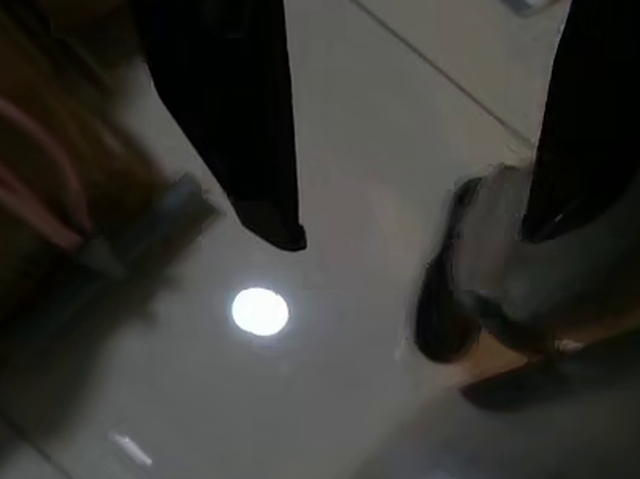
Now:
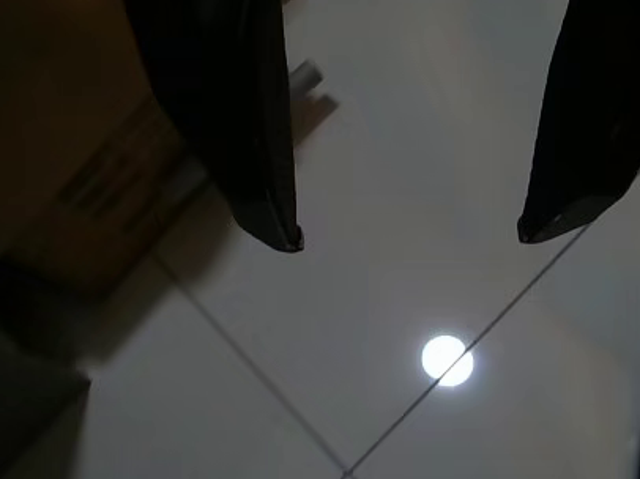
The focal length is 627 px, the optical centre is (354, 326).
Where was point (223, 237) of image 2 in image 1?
[84, 383]
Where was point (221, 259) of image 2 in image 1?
[86, 413]
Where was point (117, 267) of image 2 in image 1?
out of view
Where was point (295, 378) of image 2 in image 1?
out of view
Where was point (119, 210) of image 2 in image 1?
out of view
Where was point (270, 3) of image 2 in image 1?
on the gripper
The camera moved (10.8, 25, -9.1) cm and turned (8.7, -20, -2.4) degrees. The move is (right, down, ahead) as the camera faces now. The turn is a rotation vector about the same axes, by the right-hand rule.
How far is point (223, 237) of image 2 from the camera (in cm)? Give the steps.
Same point in image 1: (84, 383)
Lens distortion: small
Without the rotation = (84, 383) rotated by (-8.7, 20, 2.4) degrees = (311, 467)
Shift in y = 467 - 237 = 230 px
Pixels from centre = 467 - 326 = 141 px
Depth = (focal length * move down - pixels from centre * move ahead) / shift = (627 * 25 - 141 * (-9.1)) / 230 = (15675 - (-1283.1)) / 230 = 16958.1 / 230 = 73.7 cm
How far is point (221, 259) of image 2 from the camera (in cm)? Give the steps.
Same point in image 1: (86, 413)
Lens distortion: small
Without the rotation = (86, 413) rotated by (-8.7, 20, 2.4) degrees = (311, 496)
Shift in y = 496 - 259 = 237 px
Pixels from centre = 496 - 326 = 170 px
Depth = (focal length * move down - pixels from centre * move ahead) / shift = (627 * 25 - 170 * (-9.1)) / 237 = (15675 - (-1547)) / 237 = 17222 / 237 = 72.7 cm
